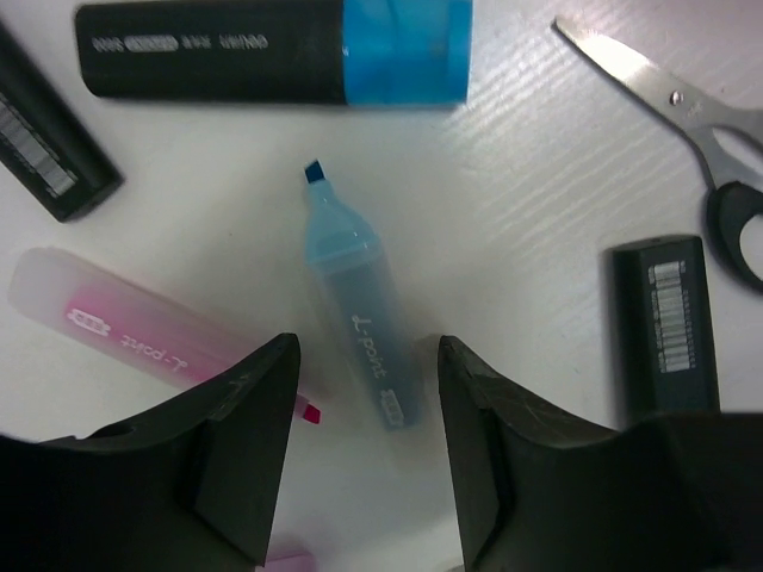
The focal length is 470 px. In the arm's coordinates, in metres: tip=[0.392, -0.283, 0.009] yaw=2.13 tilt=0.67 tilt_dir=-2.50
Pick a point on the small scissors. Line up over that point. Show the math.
Small scissors: pixel (689, 110)
Where the gripper would land: (366, 342)
Offset right in the image ≈ 0.091 m
Offset up in the image ≈ 0.069 m
Image right, in the arm's axes = (cos(yaw), sin(yaw)) = (cos(2.13), sin(2.13)) = (-0.531, 0.848)
Image up, in the arm's axes = (-sin(yaw), cos(yaw)) = (-0.848, -0.531)
Move = offset right × image right + offset up × image up = 0.091 × (-0.531, 0.848) + 0.069 × (-0.848, -0.531) = (-0.107, 0.041) m
New position = tip + move = (0.392, -0.283) + (-0.107, 0.041) = (0.285, -0.242) m
Length of the move = √((-0.107)² + 0.041²) = 0.115 m
Lined up to begin with (within 0.02 m)? 0.115 ≥ 0.02, so no
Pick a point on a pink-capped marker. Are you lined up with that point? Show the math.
Pink-capped marker: pixel (60, 291)
Where the gripper would land: (366, 342)
Offset right in the image ≈ -0.102 m
Offset up in the image ≈ 0.016 m
Image right, in the arm's axes = (cos(yaw), sin(yaw)) = (cos(2.13), sin(2.13)) = (-0.531, 0.848)
Image up, in the arm's axes = (-sin(yaw), cos(yaw)) = (-0.848, -0.531)
Move = offset right × image right + offset up × image up = -0.102 × (-0.531, 0.848) + 0.016 × (-0.848, -0.531) = (0.041, -0.095) m
New position = tip + move = (0.392, -0.283) + (0.041, -0.095) = (0.433, -0.378) m
Length of the move = √(0.041² + (-0.095)²) = 0.103 m
Lined up (within 0.02 m)? 0.103 ≥ 0.02, so no
